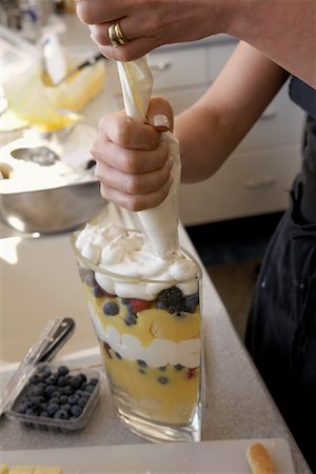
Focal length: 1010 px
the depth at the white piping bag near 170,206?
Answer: The white piping bag near 170,206 sits about 1.121 m away.
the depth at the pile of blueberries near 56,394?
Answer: The pile of blueberries near 56,394 sits about 1.207 m away.
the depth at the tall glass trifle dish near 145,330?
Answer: The tall glass trifle dish near 145,330 sits about 1.101 m away.
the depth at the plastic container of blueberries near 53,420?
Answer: The plastic container of blueberries near 53,420 sits about 1.175 m away.
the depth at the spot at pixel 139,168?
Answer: The spot at pixel 139,168 sits about 1.098 m away.
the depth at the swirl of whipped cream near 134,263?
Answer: The swirl of whipped cream near 134,263 sits about 1.114 m away.
